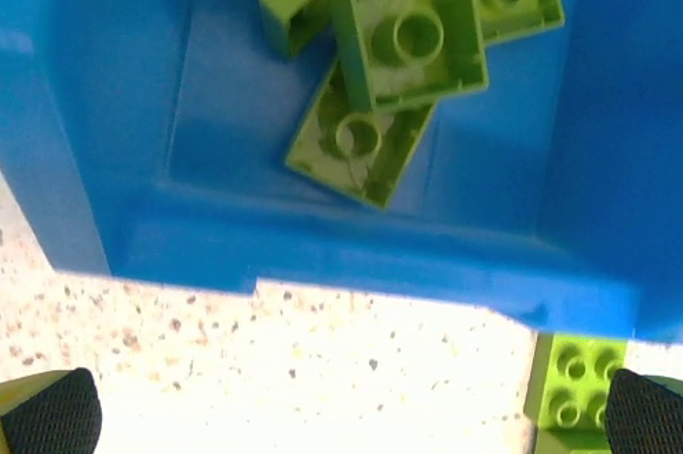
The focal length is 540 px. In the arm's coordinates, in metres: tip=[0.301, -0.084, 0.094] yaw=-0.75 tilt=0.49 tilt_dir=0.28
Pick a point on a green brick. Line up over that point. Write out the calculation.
Green brick: pixel (573, 387)
Going straight down, the gripper lands at: (285, 295)
Gap right in the picture: about 0.102 m
Gap up in the picture: about -0.038 m
Picture right, in the arm's axes = (cos(yaw), sin(yaw)) = (cos(-0.75), sin(-0.75)) = (0.732, -0.682)
Picture up, in the arm's axes = (-sin(yaw), cos(yaw)) = (0.682, 0.732)
Move = gap right * picture right + gap up * picture up = 0.102 * (0.732, -0.682) + (-0.038) * (0.682, 0.732) = (0.049, -0.097) m
Goal = tip + move = (0.301, -0.084) + (0.049, -0.097) = (0.350, -0.181) m
Distance to move = sqrt(0.049^2 + (-0.097)^2) = 0.109 m
Lined up before moving (within 0.02 m)? 0.109 >= 0.02, so no
